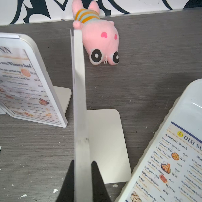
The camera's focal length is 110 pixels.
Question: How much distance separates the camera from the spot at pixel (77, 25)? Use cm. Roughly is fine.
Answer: 31 centimeters

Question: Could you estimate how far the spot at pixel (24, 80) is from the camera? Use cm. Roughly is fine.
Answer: 16 centimeters

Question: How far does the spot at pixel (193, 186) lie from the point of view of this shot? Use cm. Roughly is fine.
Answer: 25 centimeters

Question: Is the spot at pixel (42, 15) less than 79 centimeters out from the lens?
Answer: Yes

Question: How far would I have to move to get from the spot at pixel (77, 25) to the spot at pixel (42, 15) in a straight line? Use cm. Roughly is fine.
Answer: 25 centimeters

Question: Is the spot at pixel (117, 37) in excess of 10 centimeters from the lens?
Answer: Yes

